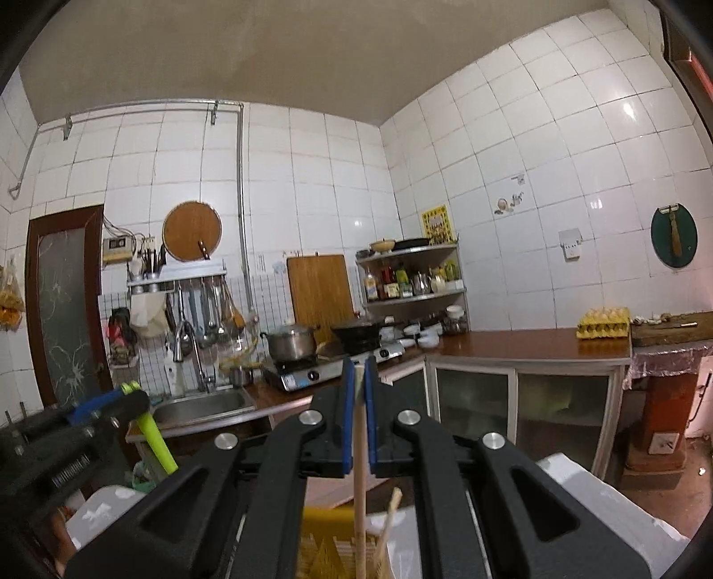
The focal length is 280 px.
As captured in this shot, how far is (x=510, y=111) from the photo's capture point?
1.318 meters

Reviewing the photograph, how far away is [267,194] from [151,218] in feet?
2.557

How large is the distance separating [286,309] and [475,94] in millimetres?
2038

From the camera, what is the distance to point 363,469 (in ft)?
0.325

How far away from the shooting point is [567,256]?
123.6 cm

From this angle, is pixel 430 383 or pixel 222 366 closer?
pixel 222 366

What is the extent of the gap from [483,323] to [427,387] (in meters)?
0.656

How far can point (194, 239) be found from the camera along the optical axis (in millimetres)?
1366

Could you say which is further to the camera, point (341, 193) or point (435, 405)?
point (341, 193)

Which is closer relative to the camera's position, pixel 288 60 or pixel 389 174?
pixel 288 60

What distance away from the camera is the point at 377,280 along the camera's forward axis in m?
1.995

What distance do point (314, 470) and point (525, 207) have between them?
5.937ft

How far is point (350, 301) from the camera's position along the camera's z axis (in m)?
1.922

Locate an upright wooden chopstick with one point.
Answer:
(358, 490)

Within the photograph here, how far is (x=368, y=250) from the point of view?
198.4 centimetres

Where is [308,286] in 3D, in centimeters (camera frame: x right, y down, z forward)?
(-31.5, -4.2, 175.7)

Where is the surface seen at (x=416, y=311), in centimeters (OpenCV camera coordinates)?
(45.9, 15.1, 210.8)

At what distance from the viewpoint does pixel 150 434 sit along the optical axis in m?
0.133
